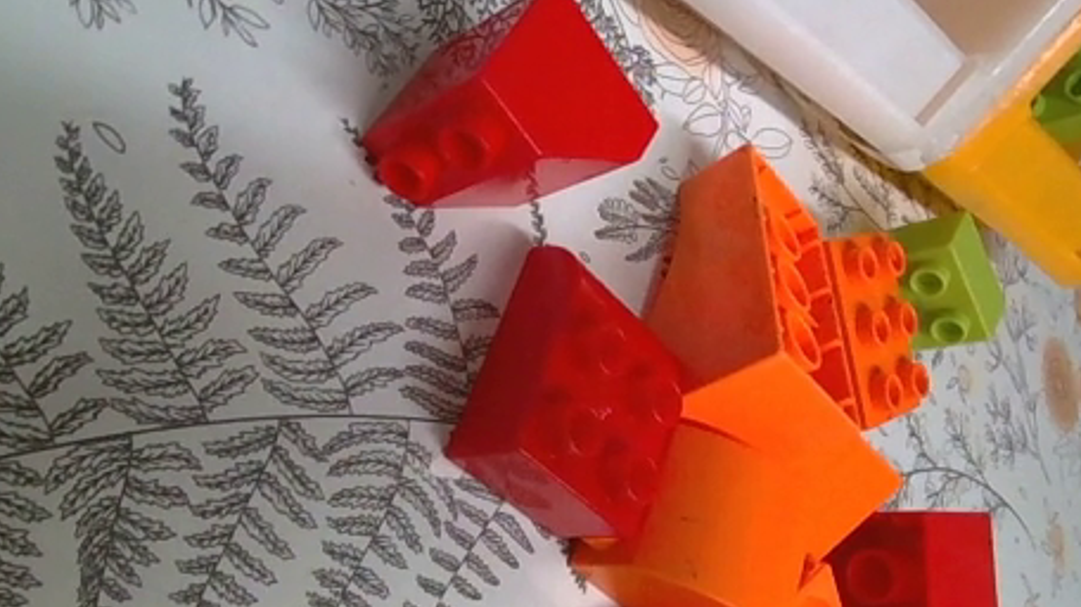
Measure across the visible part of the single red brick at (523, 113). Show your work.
Real size ≈ 4.3 cm
Edges: (395, 193), (613, 58)
Apparent size = sqrt((613 - 395)^2 + (193 - 58)^2) = 256 px
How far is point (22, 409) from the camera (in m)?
0.12
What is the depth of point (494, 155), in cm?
14.2
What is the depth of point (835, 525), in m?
0.21
